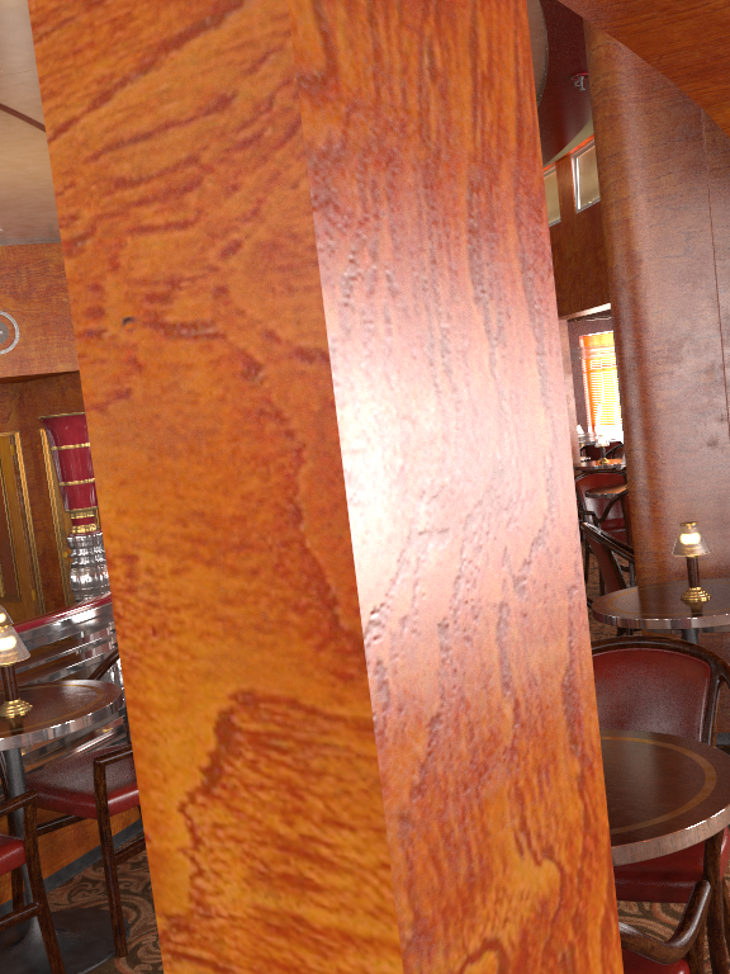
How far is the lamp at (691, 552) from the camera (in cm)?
372.1
